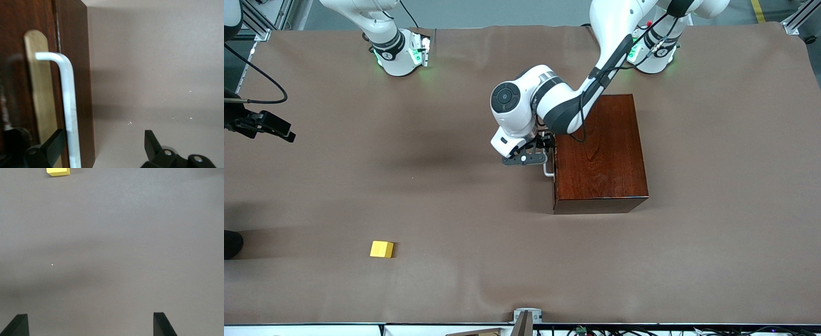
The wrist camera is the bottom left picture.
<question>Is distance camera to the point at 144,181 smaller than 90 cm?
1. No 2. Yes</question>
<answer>2</answer>
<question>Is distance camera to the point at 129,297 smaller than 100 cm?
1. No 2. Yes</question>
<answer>2</answer>
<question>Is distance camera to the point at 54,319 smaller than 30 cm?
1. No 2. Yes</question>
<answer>1</answer>
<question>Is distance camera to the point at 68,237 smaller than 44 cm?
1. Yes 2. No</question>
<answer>2</answer>
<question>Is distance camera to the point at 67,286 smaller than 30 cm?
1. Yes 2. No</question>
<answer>2</answer>
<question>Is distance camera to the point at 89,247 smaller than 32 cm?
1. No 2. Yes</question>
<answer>1</answer>
